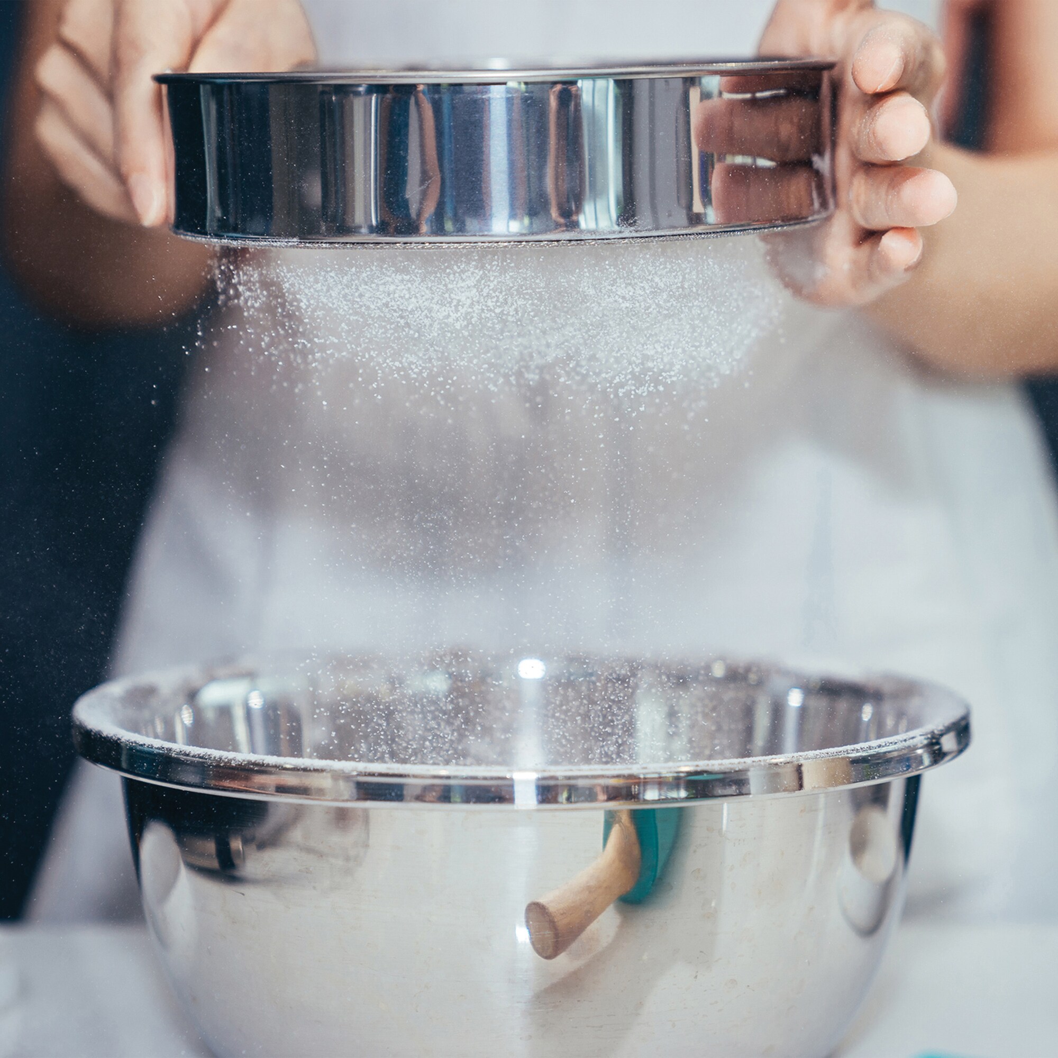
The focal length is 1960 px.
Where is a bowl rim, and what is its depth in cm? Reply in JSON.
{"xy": [511, 782], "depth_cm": 58.8}
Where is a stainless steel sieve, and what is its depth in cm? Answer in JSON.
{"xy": [500, 154], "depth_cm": 58.1}
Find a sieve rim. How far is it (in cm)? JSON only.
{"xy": [493, 73], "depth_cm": 57.6}
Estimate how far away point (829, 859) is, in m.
0.640
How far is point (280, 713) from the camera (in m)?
0.815
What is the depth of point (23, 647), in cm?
82.2
